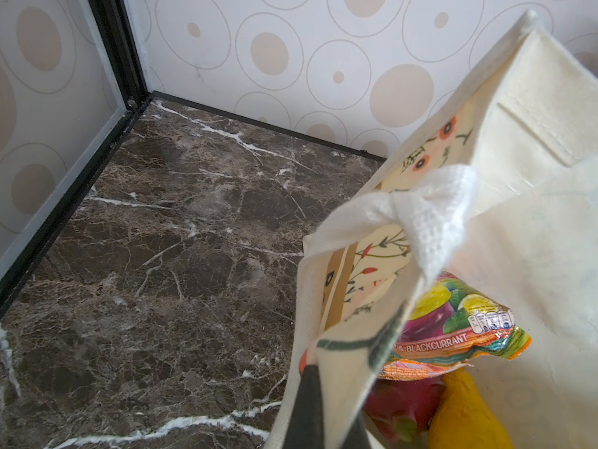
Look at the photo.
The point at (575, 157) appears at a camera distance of 0.117 metres.
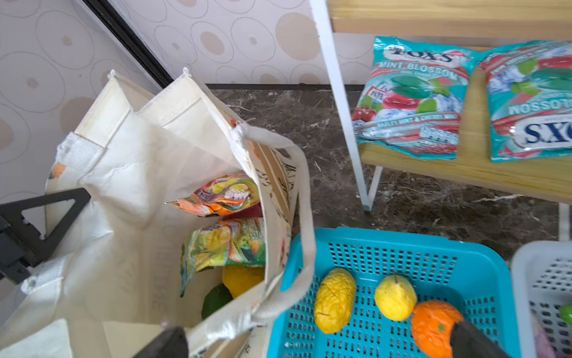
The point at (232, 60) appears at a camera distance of 0.710 metres.
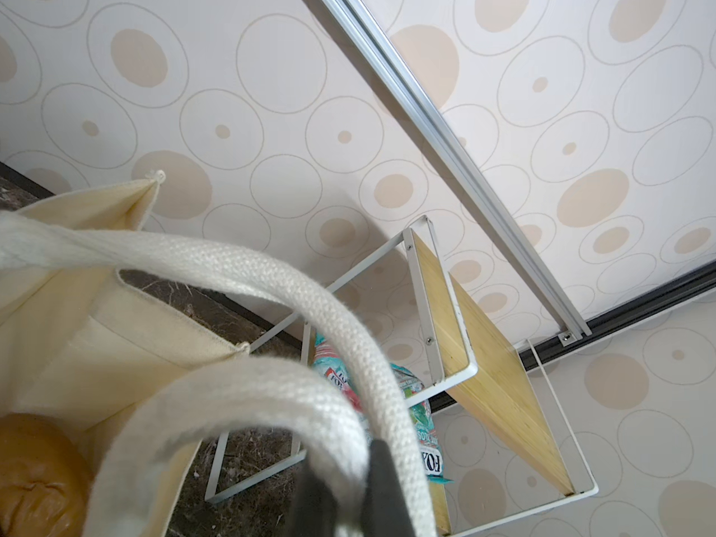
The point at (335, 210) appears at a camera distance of 0.575 metres.
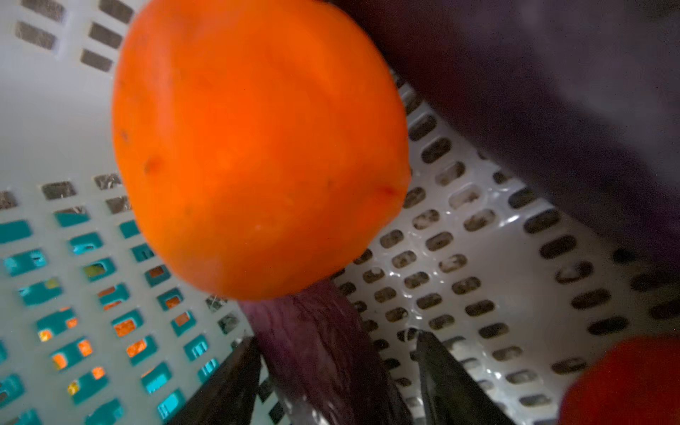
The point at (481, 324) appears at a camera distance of 0.095 metres.
